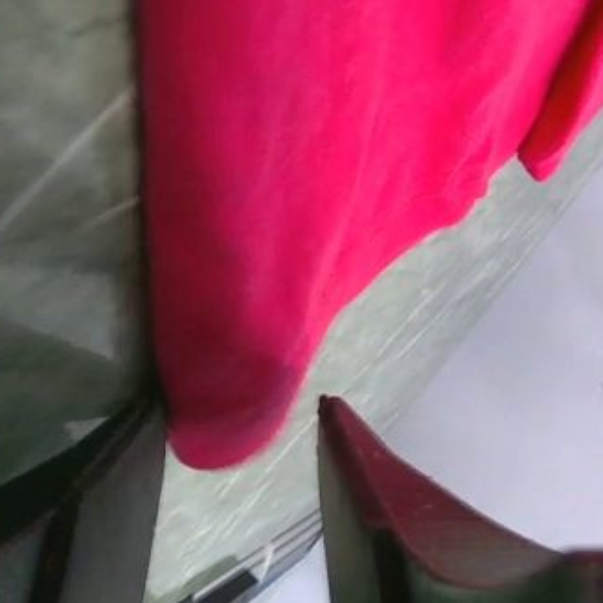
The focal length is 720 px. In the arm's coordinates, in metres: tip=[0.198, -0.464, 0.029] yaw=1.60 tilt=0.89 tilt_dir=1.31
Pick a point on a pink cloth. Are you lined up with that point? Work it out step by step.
Pink cloth: at (364, 39)
Going straight down, the gripper lands at: (237, 406)
Offset right in the picture ≈ 0.036 m
Offset up in the picture ≈ 0.068 m
Picture right, in the arm's axes = (cos(yaw), sin(yaw)) = (cos(1.60), sin(1.60)) = (-0.029, 1.000)
Picture up, in the arm's axes = (-sin(yaw), cos(yaw)) = (-1.000, -0.029)
Move = offset right · picture right + offset up · picture up = 0.036 · (-0.029, 1.000) + 0.068 · (-1.000, -0.029) = (-0.069, 0.034) m
New position = tip + move = (0.198, -0.464) + (-0.069, 0.034) = (0.129, -0.430) m
Length of the move = √((-0.069)² + 0.034²) = 0.077 m
Lined up (within 0.02 m)? 0.077 ≥ 0.02, so no
